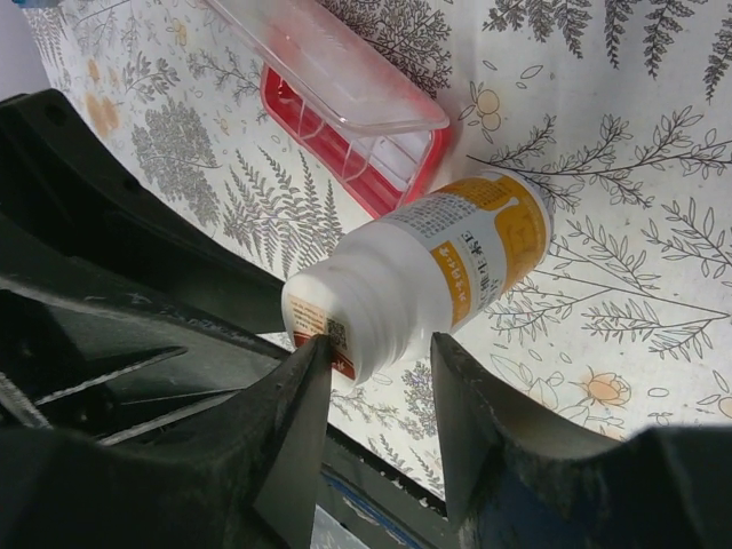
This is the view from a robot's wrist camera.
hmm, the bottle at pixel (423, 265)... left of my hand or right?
Right
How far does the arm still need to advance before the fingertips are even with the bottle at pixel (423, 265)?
Approx. 2.0 centimeters
